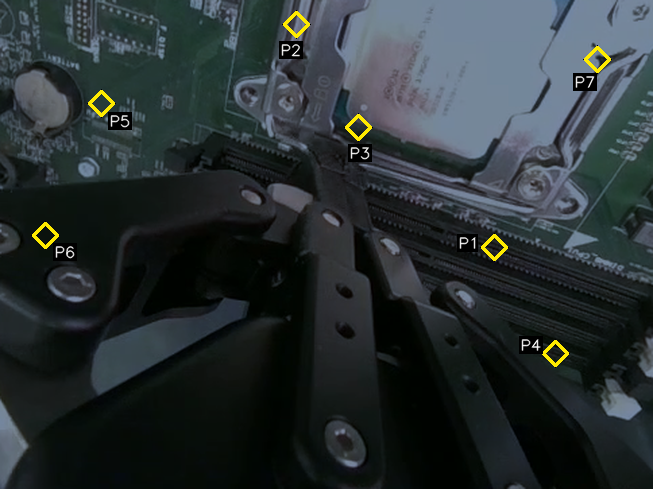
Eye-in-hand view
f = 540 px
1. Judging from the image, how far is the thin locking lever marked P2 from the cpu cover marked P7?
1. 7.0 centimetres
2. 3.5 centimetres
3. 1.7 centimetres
1. 7.0 centimetres
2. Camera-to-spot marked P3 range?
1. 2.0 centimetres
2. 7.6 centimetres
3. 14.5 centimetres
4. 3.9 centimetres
3. 14.5 centimetres
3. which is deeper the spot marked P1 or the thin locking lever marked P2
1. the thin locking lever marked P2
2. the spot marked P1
2. the spot marked P1
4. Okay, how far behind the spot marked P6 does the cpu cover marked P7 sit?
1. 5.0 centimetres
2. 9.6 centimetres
1. 5.0 centimetres
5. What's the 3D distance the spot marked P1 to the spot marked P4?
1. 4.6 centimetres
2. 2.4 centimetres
1. 4.6 centimetres
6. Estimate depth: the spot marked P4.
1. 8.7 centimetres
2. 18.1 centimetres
2. 18.1 centimetres
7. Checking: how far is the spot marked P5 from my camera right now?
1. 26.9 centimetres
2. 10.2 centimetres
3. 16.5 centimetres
3. 16.5 centimetres
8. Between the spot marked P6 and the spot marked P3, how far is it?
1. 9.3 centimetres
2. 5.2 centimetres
1. 9.3 centimetres
